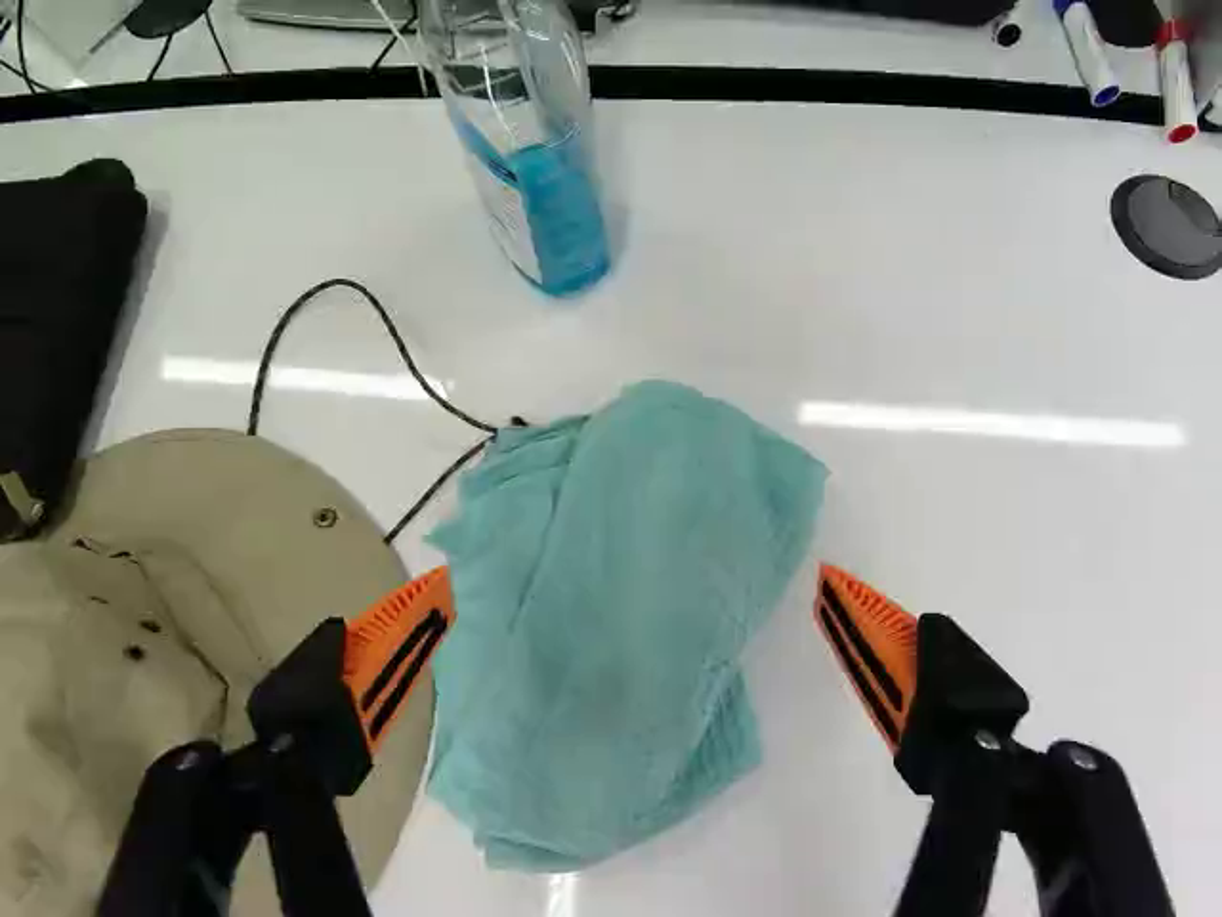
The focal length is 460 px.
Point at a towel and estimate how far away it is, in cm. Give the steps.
Location: (613, 633)
Edge pixels: (539, 869), (659, 381)
Apparent span = sqrt((659 - 539)^2 + (869 - 381)^2) = 503 px
Physical span: about 26.1 cm
Depth = focal length * physical span / apparent span = 460 * 26.1 / 503 = 23.9 cm
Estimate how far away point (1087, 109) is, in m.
0.34
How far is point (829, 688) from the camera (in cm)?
25.0
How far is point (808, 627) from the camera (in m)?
0.26
